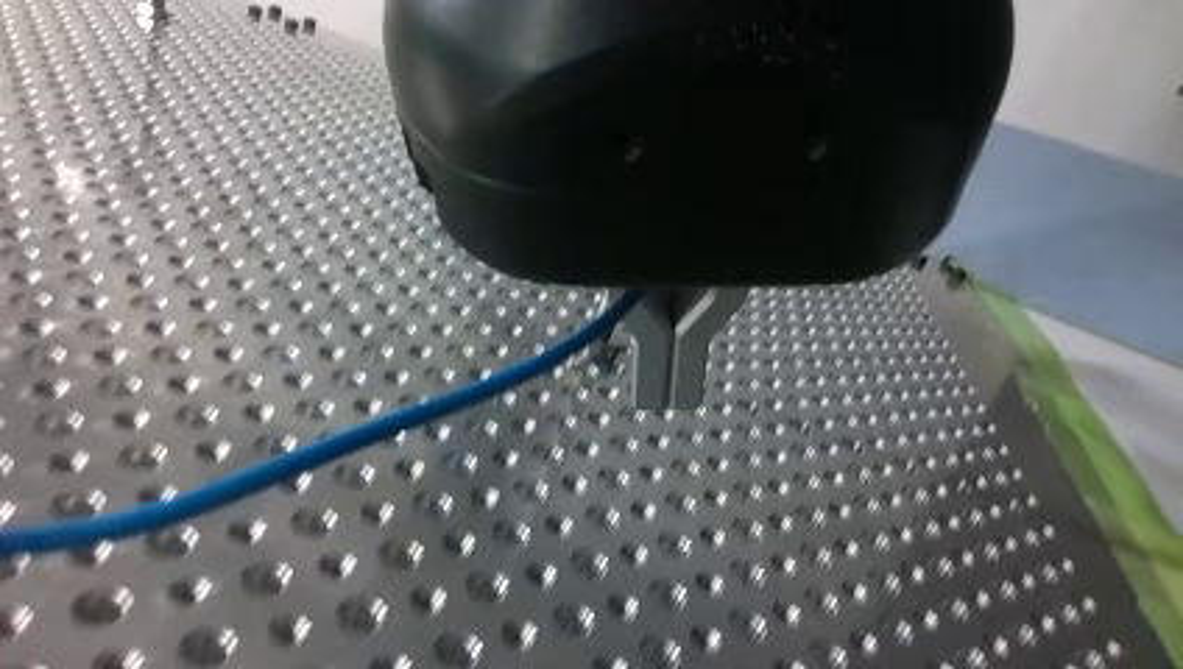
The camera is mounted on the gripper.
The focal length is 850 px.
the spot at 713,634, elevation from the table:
0.0cm
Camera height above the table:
12.6cm
